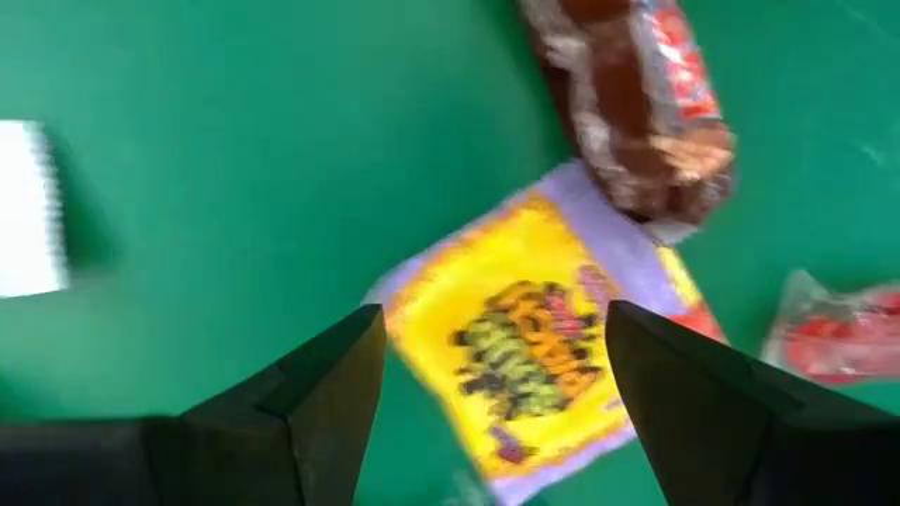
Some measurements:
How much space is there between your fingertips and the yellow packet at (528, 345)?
20mm.
